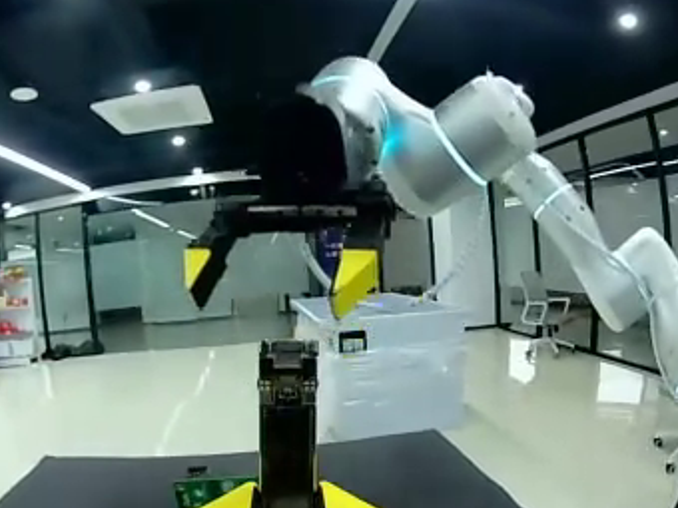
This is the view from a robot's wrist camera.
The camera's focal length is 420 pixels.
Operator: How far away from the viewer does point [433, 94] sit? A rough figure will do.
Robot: 152 inches.
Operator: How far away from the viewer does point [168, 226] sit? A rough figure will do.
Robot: 213 inches.
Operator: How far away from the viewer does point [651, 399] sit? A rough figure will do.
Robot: 103 inches.
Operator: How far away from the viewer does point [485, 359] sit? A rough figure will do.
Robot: 171 inches.
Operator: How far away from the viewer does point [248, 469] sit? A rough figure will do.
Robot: 21 inches.
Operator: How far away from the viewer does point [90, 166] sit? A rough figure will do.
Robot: 181 inches.
